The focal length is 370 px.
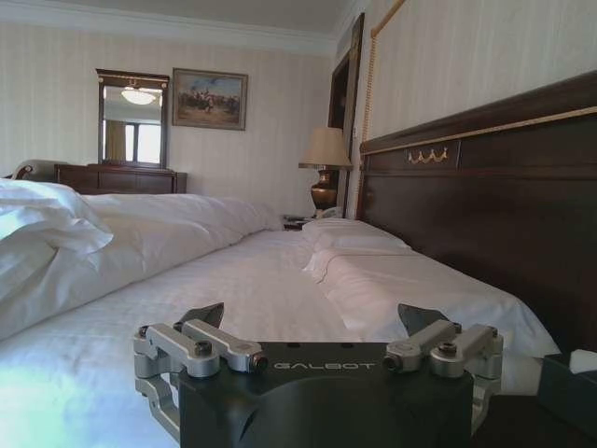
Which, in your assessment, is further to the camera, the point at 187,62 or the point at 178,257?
the point at 187,62

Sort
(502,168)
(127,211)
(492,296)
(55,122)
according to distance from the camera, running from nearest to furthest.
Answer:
(492,296) → (502,168) → (127,211) → (55,122)

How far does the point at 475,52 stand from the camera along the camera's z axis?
4.170 ft

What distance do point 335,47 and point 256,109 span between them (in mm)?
1085

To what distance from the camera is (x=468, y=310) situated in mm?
772

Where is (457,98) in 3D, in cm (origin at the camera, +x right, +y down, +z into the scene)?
(61.8, -48.4, 137.2)

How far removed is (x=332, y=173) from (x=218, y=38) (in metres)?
2.065

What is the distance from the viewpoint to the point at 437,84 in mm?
1534

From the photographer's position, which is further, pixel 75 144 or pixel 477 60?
pixel 75 144

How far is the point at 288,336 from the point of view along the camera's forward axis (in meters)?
0.777

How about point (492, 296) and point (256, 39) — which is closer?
point (492, 296)

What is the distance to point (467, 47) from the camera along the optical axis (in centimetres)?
132.1

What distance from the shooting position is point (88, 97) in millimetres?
3796

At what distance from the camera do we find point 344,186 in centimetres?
305.8

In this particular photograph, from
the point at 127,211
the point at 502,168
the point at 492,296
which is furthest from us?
the point at 127,211

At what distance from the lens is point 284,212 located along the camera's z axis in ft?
13.629

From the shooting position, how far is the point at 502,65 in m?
1.123

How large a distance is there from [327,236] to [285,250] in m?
0.210

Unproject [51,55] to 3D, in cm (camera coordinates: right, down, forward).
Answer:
(-248.6, -175.0, 370.5)

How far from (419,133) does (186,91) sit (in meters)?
3.036

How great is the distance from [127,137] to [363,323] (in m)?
3.824

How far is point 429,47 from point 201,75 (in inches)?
112.12

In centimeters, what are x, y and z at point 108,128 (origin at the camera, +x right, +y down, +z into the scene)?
(-196.4, -103.6, 383.6)
